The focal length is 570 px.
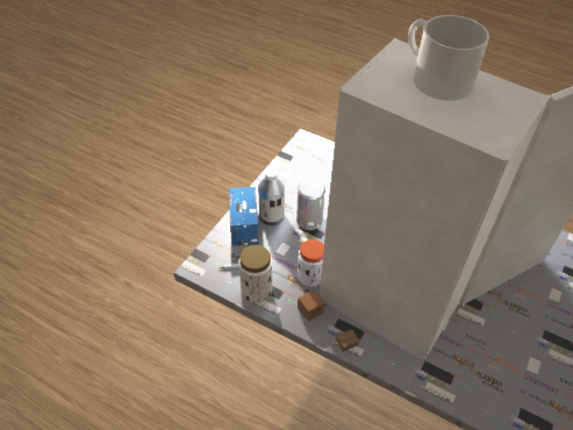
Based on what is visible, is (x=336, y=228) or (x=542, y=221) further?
(x=542, y=221)

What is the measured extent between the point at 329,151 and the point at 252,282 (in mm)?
547

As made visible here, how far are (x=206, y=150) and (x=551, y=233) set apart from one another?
1860 millimetres

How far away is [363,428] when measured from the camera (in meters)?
1.884

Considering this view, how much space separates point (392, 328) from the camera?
45.93 inches

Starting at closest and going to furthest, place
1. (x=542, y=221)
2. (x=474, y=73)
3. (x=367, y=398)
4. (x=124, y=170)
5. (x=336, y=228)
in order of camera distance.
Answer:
(x=474, y=73) → (x=336, y=228) → (x=542, y=221) → (x=367, y=398) → (x=124, y=170)

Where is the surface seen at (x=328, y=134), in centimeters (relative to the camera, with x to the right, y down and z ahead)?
(21.3, -41.0, 287.4)

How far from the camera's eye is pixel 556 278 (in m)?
1.317

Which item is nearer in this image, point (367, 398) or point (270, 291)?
point (270, 291)

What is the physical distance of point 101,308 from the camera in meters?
2.181

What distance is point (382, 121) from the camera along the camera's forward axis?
83.3 centimetres

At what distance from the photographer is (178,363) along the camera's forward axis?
6.674 feet

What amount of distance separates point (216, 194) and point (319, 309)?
144.7 centimetres

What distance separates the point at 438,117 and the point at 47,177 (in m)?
2.263

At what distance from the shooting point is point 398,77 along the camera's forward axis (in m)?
0.870

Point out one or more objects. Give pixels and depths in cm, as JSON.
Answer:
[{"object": "jar", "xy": [256, 273], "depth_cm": 118.0}, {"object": "bottle", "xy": [271, 198], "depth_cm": 133.7}, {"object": "mug", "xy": [446, 63], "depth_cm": 78.9}]

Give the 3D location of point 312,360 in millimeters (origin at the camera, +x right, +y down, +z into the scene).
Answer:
(93, 527, 2045)

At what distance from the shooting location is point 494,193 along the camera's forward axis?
797 millimetres
